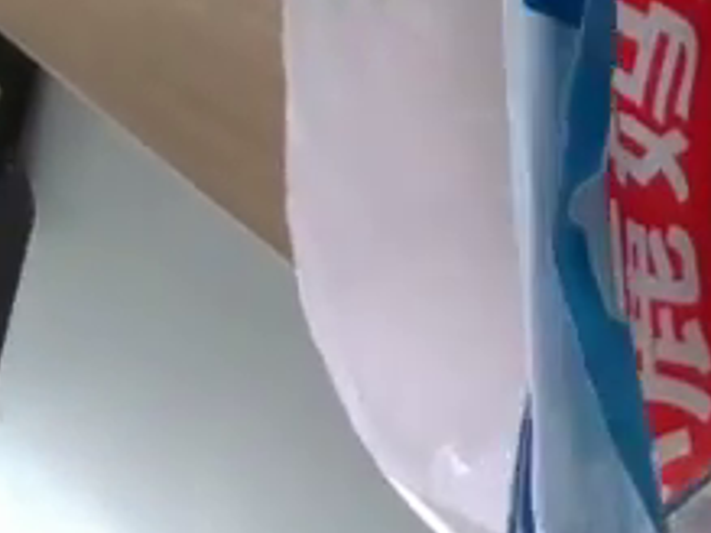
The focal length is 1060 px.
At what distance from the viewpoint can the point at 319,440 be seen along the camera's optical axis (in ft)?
4.64

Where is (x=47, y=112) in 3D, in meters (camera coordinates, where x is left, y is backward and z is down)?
(0.516, -1.762, -0.259)

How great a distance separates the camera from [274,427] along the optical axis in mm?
1468

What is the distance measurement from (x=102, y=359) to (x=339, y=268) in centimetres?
153.9

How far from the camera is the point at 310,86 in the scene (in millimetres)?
262

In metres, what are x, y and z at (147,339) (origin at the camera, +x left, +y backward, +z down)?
(0.322, -1.644, 0.112)

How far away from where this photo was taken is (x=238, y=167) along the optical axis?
354mm

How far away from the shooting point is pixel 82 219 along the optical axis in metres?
1.74

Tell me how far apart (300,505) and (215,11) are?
1151mm

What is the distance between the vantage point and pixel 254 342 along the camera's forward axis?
4.896 feet

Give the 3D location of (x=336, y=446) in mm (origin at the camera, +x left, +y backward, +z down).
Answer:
(26, -1393, 235)

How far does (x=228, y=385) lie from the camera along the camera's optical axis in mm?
1526

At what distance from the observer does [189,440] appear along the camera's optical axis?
1.58 meters

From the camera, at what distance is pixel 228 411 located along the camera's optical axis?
1.53 metres
